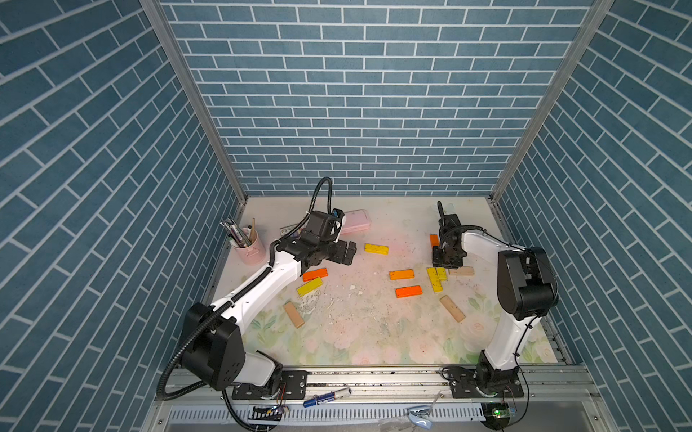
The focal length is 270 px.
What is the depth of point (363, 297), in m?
0.924
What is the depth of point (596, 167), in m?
0.743
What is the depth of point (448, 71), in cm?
85.0
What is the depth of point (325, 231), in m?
0.657
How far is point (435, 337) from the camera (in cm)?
84.1
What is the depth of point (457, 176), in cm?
119.1
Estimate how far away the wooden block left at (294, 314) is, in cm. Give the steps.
Actual size ~ 9.4 cm
Edge pixels: (286, 303), (301, 326)
Apparent size = sqrt((301 - 286)**2 + (326 - 303)**2) = 27 px
Distance = focal length * actual size / apparent size = 270 * 9.4 / 27 = 94.0 cm
